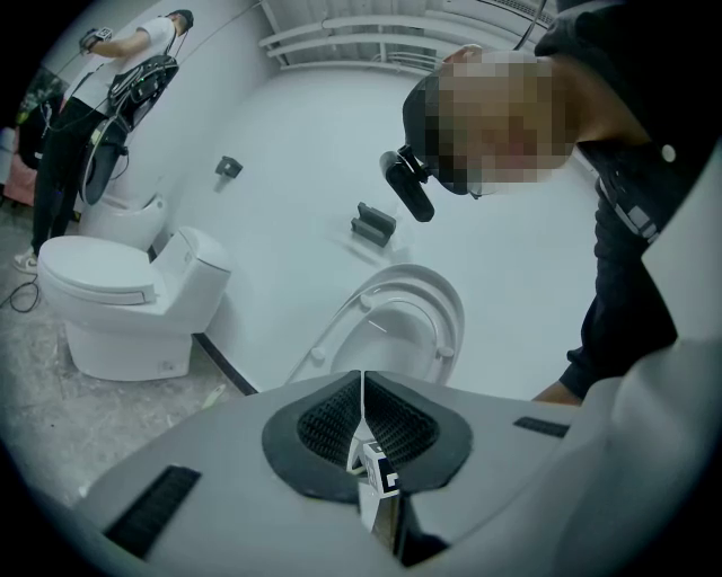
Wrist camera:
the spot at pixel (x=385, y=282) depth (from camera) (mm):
471
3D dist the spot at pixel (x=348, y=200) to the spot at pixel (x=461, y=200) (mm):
531
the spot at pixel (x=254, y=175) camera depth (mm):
849
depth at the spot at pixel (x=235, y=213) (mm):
836
